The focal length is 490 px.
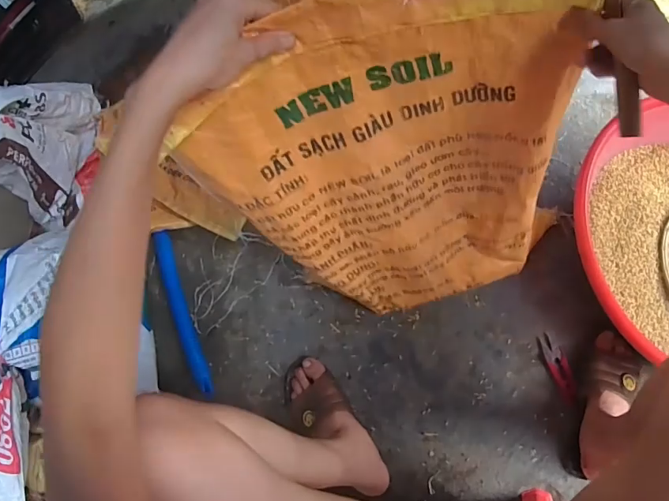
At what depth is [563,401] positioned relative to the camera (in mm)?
626

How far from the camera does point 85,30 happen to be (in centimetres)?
132.0

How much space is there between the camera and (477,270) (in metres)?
0.650

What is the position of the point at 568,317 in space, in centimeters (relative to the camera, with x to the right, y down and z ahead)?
(34.1, 9.9, 65.1)

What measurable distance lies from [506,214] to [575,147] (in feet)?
1.107

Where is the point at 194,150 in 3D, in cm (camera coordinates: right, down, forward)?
(-13.3, -9.1, 43.3)

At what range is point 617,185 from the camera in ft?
2.061

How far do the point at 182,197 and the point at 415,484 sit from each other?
25.24 inches

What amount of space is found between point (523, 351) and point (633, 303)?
18.1 cm

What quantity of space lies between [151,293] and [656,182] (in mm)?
910

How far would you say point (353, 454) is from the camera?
1.908ft

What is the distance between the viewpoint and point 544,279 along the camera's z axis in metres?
0.682

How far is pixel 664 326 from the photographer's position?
0.552 metres

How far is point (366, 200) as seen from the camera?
51.0 cm

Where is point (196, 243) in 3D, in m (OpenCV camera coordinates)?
(-0.255, -0.014, 0.869)

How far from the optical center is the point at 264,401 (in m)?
0.741
